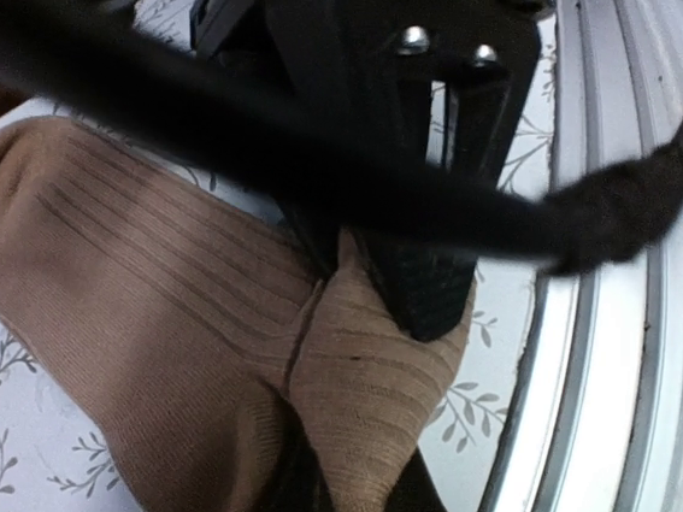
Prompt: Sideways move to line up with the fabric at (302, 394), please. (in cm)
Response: Estimate: 1.2 cm left.

